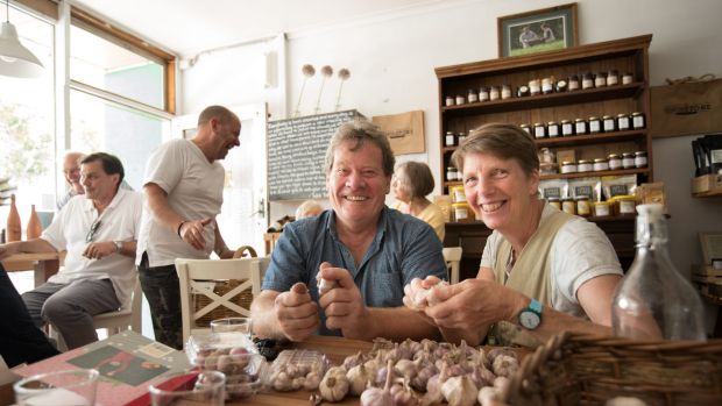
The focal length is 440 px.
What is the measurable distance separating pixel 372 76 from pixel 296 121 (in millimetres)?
944

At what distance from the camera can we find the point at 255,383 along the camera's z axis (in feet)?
2.31

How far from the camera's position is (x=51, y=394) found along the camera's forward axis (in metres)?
0.51

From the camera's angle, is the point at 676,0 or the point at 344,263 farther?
the point at 676,0

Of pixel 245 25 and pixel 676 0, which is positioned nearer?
pixel 676 0

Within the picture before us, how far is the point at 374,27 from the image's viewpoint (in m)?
4.64

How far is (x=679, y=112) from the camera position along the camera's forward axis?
11.8ft

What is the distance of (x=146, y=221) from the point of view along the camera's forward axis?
2322 mm

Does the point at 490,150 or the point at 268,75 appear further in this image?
the point at 268,75

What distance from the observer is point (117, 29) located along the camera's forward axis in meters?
4.66

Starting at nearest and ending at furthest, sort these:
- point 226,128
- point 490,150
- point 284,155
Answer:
point 490,150
point 226,128
point 284,155

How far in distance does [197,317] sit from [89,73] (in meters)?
3.86

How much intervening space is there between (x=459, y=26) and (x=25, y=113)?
4085 millimetres

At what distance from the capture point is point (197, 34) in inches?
196

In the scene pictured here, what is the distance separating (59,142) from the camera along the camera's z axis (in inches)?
159

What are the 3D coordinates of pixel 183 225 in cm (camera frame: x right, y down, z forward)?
(-86, 11, 210)

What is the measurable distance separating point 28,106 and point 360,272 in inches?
160

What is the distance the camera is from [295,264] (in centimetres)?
135

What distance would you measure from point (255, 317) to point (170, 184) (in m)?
1.38

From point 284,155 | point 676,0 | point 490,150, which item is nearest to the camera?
point 490,150

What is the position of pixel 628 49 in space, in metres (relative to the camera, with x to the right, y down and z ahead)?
(2.10, -1.21, 3.42)

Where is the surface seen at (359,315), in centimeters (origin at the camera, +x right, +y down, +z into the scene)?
(0, 26, 102)

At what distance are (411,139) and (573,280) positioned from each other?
11.5ft
